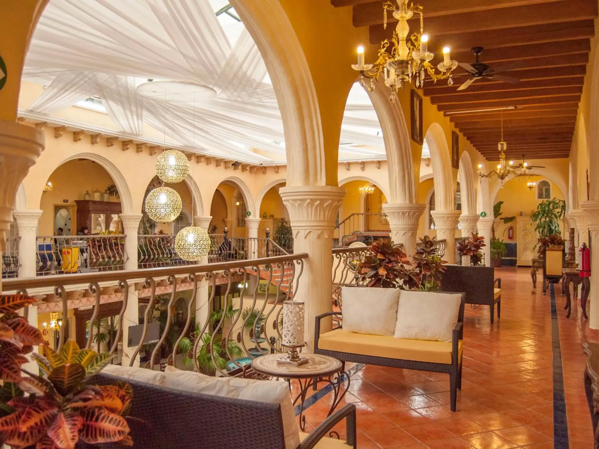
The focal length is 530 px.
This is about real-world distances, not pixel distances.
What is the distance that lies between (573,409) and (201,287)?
1198 centimetres

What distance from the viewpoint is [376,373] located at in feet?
15.1

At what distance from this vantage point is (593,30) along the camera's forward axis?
18.3ft

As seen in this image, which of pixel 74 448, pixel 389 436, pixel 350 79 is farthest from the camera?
pixel 350 79

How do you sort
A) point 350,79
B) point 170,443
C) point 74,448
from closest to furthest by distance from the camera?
point 74,448
point 170,443
point 350,79

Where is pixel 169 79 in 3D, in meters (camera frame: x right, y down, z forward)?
(-1.68, -1.87, 6.85)

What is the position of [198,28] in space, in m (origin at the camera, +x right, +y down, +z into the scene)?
(-1.00, -1.94, 5.26)

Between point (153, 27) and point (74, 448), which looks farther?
point (153, 27)

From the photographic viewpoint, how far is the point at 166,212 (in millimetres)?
9779

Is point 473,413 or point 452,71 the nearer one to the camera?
point 473,413

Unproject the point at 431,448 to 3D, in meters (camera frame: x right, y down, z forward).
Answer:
(0.76, 1.29, 3.07)

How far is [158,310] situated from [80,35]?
11282 millimetres

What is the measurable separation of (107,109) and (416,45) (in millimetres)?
6654

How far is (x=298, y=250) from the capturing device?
195 inches

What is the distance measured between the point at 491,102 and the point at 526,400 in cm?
610

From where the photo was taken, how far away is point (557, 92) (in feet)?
27.5

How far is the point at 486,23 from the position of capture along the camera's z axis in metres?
5.34

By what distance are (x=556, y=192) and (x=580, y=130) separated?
12736 millimetres

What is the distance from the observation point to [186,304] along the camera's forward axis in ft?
58.1

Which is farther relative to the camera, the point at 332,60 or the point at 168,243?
the point at 168,243

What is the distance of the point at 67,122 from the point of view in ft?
34.8

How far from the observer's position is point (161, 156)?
31.0 ft

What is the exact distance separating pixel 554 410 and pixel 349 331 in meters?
1.57
